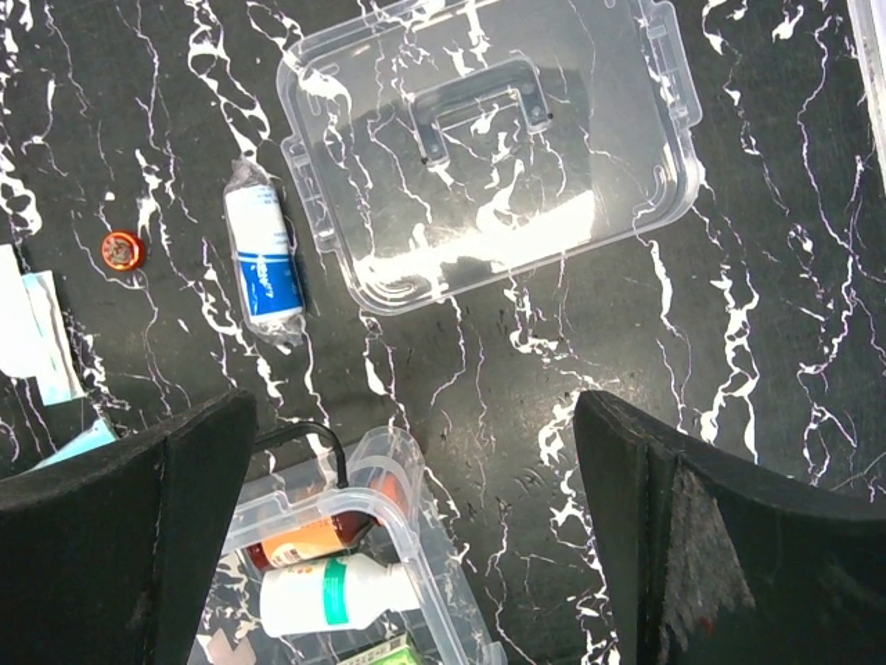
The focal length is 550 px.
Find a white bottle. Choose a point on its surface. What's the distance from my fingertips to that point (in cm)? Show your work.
Where the fingertips would meet: pixel (414, 399), depth ≈ 14.9 cm
White bottle: pixel (342, 592), depth ≈ 34.0 cm
Ahead = object depth - fingertip depth = 34.0 - 14.9 = 19.1 cm
Right of the fingertips ≈ -5.5 cm
Down from the fingertips ≈ 14.3 cm
Distance = √(ahead² + right² + down²) = √(19.1² + (-5.5)² + 14.3²) = 24.5 cm
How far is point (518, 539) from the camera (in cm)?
37.8
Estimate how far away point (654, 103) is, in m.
0.334
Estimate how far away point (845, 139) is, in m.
0.333
